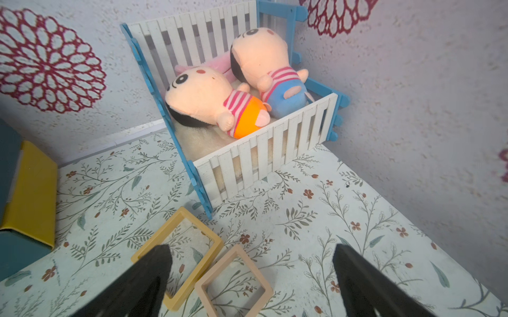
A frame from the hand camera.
fingertips to the crib located at <264, 153> under 4 in? Return JSON.

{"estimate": false}

how far left-right is the pale pink brooch box located at <216, 266> relative to the hand
(in inches) Return JSON. Count right as positive.

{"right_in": -1.8}

how far forward along the gripper's pointing direction is the yellow brooch box located at <201, 225> relative to the finger tips
(in inches) Return JSON.

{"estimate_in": 5.1}

If you want to line up with the yellow brooch box located at <201, 225>, is it a left or a right move? Return JSON.

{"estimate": "left"}

